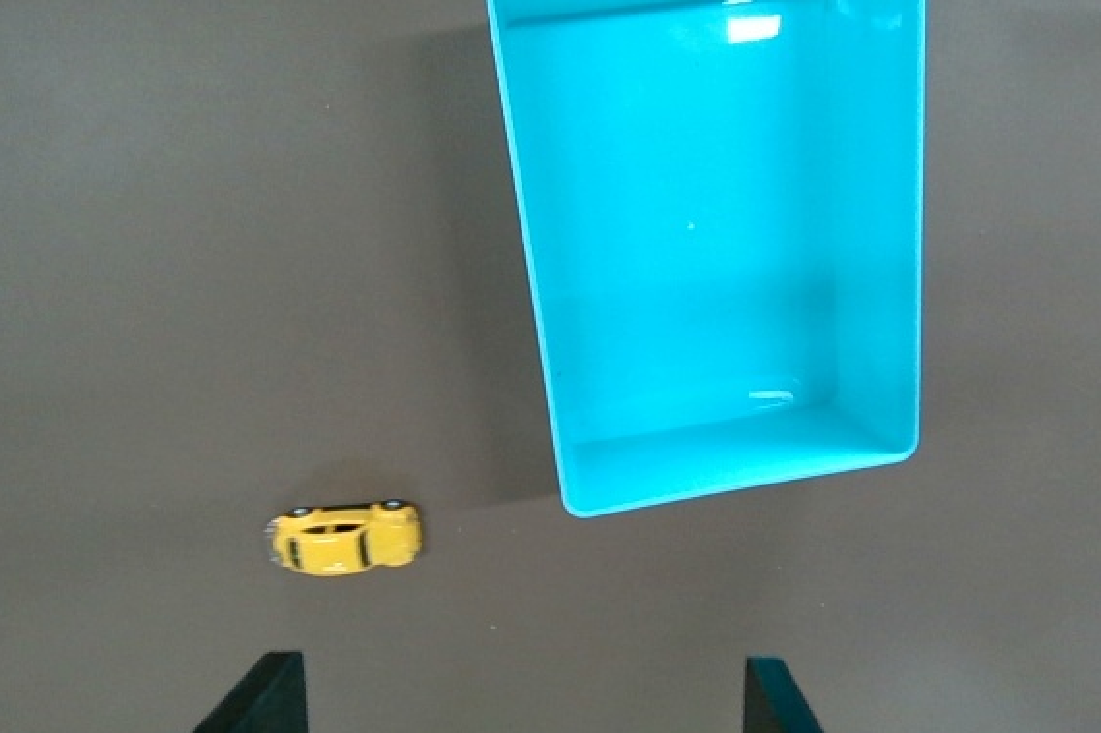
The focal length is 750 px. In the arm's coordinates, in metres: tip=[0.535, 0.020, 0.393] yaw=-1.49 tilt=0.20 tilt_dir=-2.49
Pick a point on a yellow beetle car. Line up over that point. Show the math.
Yellow beetle car: pixel (341, 538)
Going straight down, the gripper lands at: (501, 333)
Error right in the picture ≈ -0.121 m
Error up in the picture ≈ -0.138 m
Picture right, in the arm's axes = (cos(yaw), sin(yaw)) = (cos(-1.49), sin(-1.49)) = (0.081, -0.997)
Picture up, in the arm's axes = (-sin(yaw), cos(yaw)) = (0.997, 0.081)
Move = error right * picture right + error up * picture up = -0.121 * (0.081, -0.997) + (-0.138) * (0.997, 0.081) = (-0.147, 0.109) m
New position = tip + move = (0.535, 0.020) + (-0.147, 0.109) = (0.388, 0.129) m
Length of the move = sqrt((-0.147)^2 + 0.109^2) = 0.183 m
Lined up already (within 0.02 m)? 0.183 >= 0.02, so no
